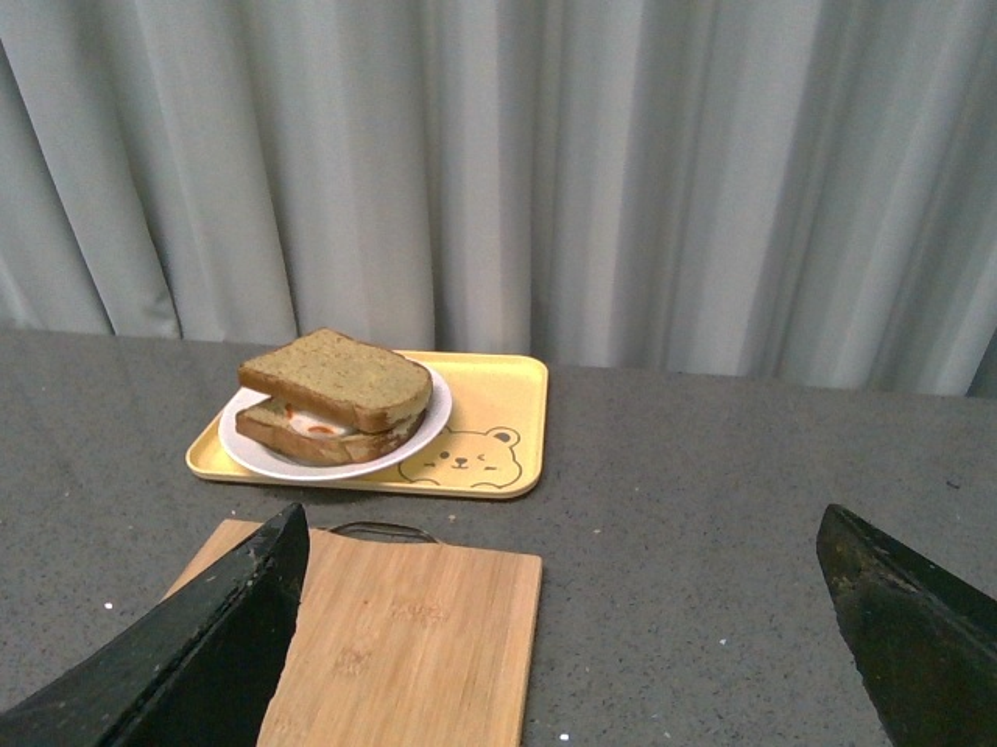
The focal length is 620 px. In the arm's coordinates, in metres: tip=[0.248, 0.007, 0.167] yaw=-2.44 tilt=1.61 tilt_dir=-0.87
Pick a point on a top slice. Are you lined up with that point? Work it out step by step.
Top slice: at (351, 382)
Where the gripper would land, going straight down: below the image
Error right in the image ≈ -0.139 m
Error up in the image ≈ 0.385 m
Image right, in the arm's axes = (cos(yaw), sin(yaw)) = (cos(-2.44), sin(-2.44)) = (-0.764, -0.645)
Image up, in the arm's axes = (-sin(yaw), cos(yaw)) = (0.645, -0.764)
Move = error right * image right + error up * image up = -0.139 * (-0.764, -0.645) + 0.385 * (0.645, -0.764) = (0.355, -0.204) m
Goal = tip + move = (0.248, 0.007) + (0.355, -0.204) = (0.603, -0.197) m
Length of the move = sqrt(0.355^2 + (-0.204)^2) = 0.409 m
Lined up (within 0.02 m)? 0.409 >= 0.02, so no
